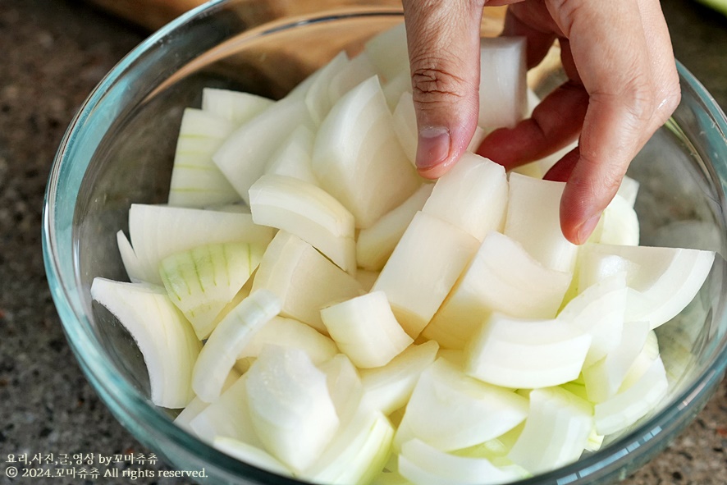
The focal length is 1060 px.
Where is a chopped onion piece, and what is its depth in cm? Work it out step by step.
Position in the image: (458, 409)
Edge pixels: (405, 411), (527, 408)
Size in pixels = √((527 − 405)² + (411 − 408)²) = 122 px
Real size ≈ 3.9 cm
Depth = focal length × real size / size in pixels = 1060 × 3.9 / 122 = 33.9 cm
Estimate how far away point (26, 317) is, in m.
0.442
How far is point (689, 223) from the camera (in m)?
0.421
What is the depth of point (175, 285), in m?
0.367
